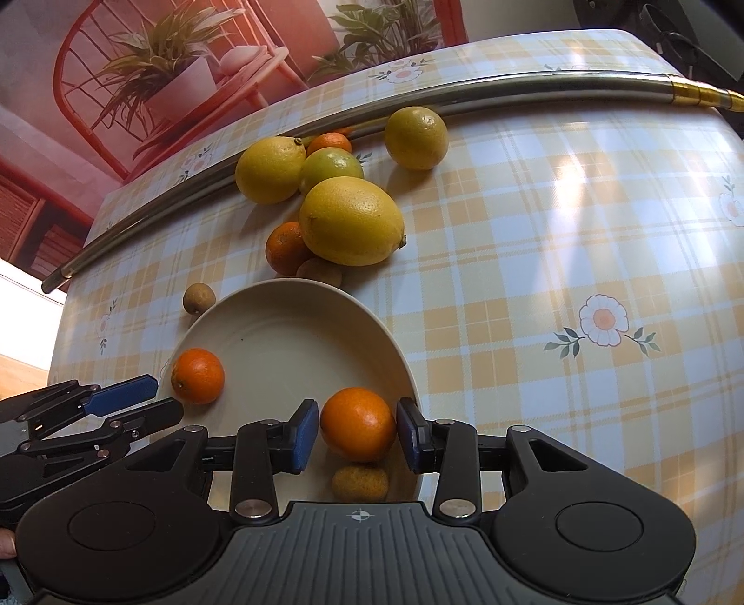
Question: Tell me if the orange seen at (357,423) would slide into a 80 millimetres opening without touching the sides. True or false?
Answer: True

Question: How wide do my fingers need to spread to hold the large lemon seen at (349,221)? A rough figure will do.
Answer: Maybe 60 millimetres.

Question: Say which is nearer to the lens: the large lemon seen at (349,221) or the cream plate.
Answer: The closer one is the large lemon.

Question: Of the small brown fruit seen at (197,297) and the orange seen at (357,423), which has the smaller depth?
Answer: The orange, by the look of it.

